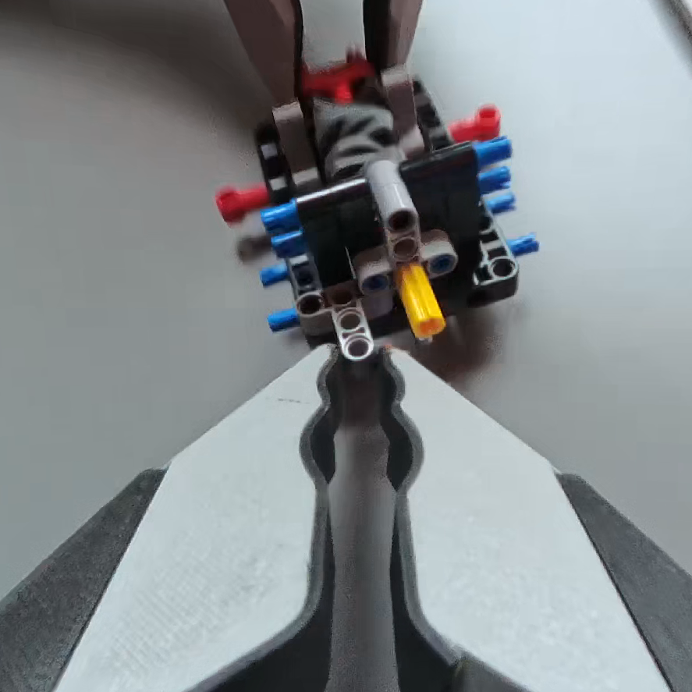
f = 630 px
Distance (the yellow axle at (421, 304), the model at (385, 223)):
1.8cm
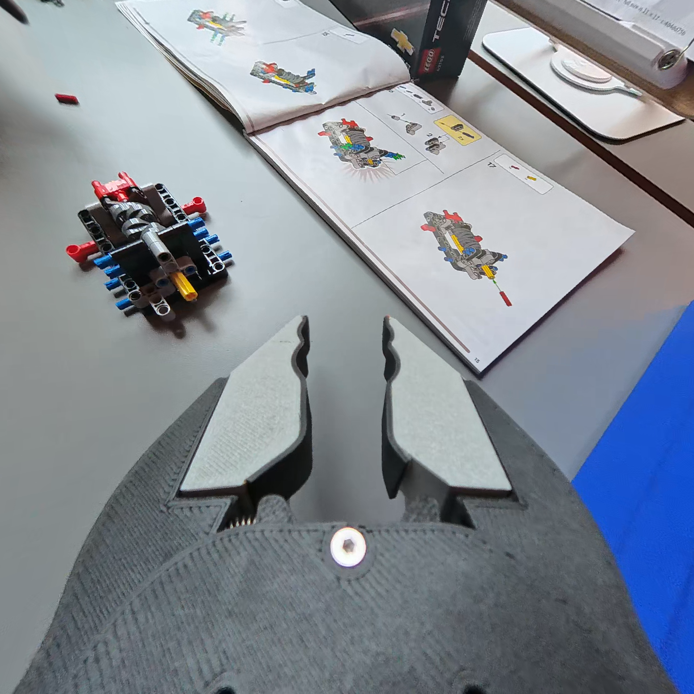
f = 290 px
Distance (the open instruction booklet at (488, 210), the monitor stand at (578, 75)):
27.7cm
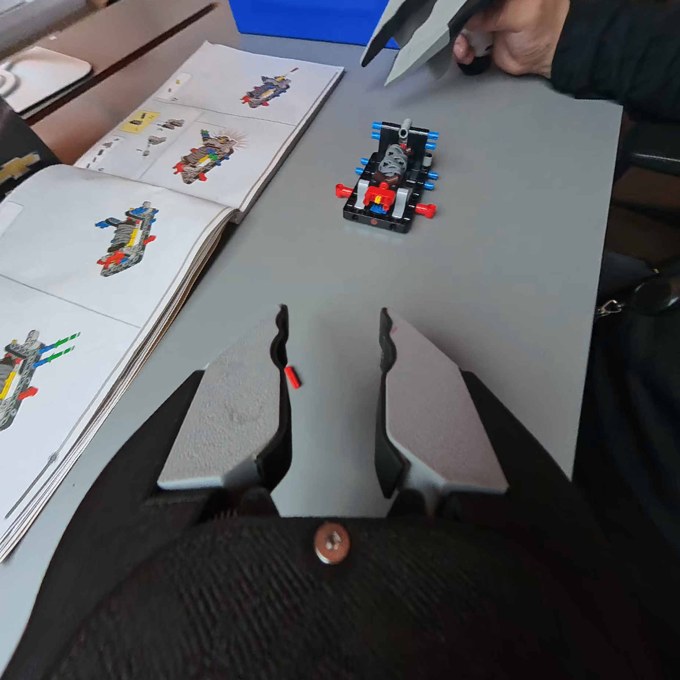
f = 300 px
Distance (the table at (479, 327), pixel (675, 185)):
157.6cm
